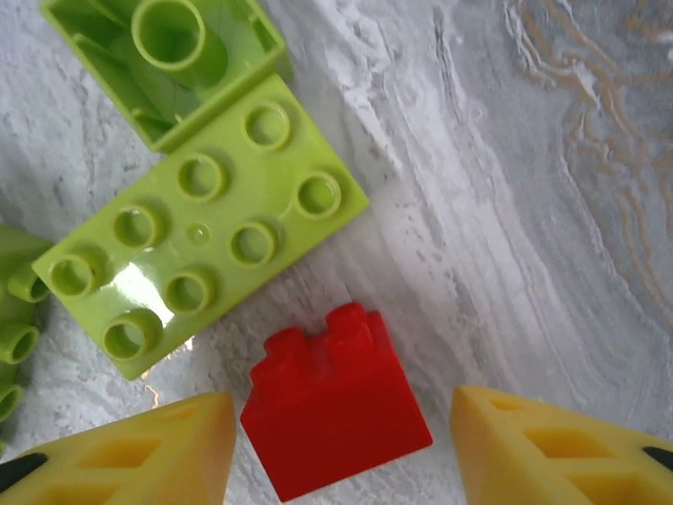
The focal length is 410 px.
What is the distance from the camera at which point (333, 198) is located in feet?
0.260

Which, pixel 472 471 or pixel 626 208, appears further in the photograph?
pixel 626 208

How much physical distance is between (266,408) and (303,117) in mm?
55

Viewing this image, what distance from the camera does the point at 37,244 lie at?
97mm

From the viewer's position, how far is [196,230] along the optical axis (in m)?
0.082

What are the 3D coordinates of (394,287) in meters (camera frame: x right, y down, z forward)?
(0.014, 0.009, 0.104)

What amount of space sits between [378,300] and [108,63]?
78 millimetres

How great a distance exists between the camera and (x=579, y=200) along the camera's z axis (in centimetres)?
10.1

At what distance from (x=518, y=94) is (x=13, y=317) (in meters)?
0.129

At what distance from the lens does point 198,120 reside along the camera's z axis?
0.251ft

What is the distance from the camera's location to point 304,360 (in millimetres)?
85

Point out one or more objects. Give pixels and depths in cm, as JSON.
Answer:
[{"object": "red brick", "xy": [337, 416], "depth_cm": 7.5}]

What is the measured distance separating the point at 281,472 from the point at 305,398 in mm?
15

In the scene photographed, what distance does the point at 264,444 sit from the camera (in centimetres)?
7.6

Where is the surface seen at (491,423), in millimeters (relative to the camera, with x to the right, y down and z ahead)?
(27, 30, 72)

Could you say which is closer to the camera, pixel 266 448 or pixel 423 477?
pixel 266 448

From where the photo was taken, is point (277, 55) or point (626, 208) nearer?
point (277, 55)

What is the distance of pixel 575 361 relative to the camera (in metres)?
0.107
